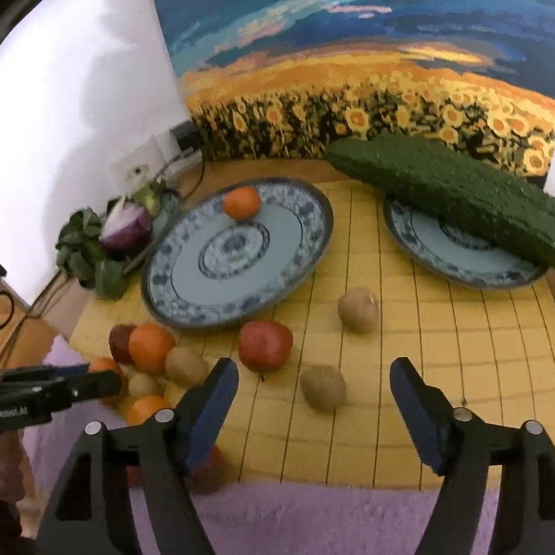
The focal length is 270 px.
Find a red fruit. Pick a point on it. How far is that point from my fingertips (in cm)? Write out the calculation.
Where the fingertips would meet: at (318, 364), depth ≈ 12.9 cm
Red fruit: at (265, 344), depth ≈ 13.6 cm
Forward = object depth − fingertip depth = 13.6 − 12.9 = 0.7 cm
Right of the fingertips ≈ -2.7 cm
Down from the fingertips ≈ -0.9 cm
Total distance = √(forward² + right² + down²) = √(0.7² + (-2.7)² + (-0.9)²) = 2.9 cm
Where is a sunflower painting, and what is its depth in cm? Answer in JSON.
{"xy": [284, 77], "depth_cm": 23.7}
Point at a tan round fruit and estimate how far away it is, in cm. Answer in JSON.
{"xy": [323, 384], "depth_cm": 13.1}
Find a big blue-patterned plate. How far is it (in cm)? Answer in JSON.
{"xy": [214, 269], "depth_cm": 21.1}
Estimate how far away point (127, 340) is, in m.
0.155
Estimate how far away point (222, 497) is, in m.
0.099
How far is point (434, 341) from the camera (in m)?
0.146
